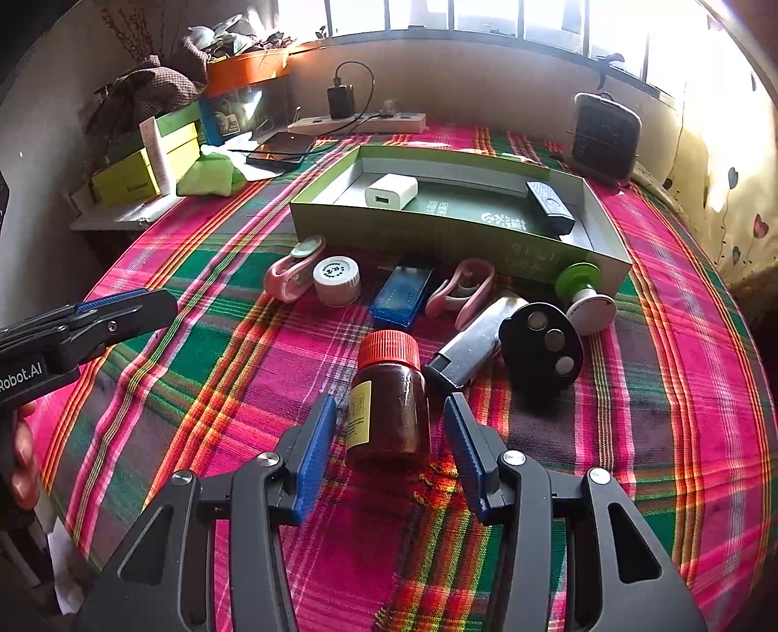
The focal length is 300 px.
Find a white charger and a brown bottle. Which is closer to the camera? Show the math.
White charger: pixel (392, 191), depth ≈ 22.6 cm
Brown bottle: pixel (388, 404), depth ≈ 10.4 cm
Depths: 10.4 < 22.6
Closer to the camera: brown bottle
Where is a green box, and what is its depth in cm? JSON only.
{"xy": [341, 221], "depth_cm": 19.2}
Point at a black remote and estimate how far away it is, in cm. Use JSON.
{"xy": [550, 205], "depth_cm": 20.9}
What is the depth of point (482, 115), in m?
0.481
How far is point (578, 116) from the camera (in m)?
0.280
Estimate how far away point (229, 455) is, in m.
0.119
